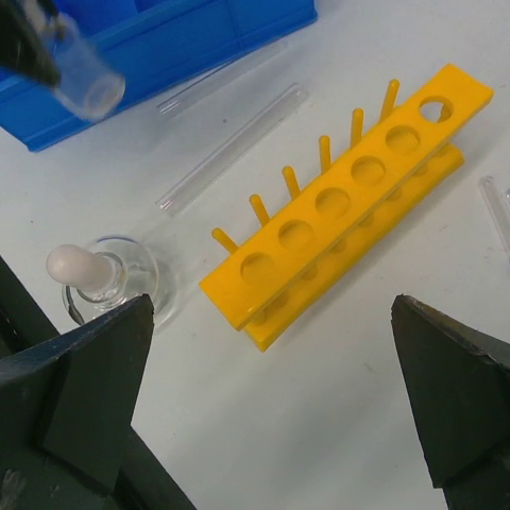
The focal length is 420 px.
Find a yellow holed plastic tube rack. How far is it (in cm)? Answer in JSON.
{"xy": [271, 276], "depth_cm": 25.9}
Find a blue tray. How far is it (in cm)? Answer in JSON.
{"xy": [159, 43], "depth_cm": 38.5}
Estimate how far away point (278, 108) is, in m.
0.405
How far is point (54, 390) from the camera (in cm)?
8.4
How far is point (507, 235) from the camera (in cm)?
32.9
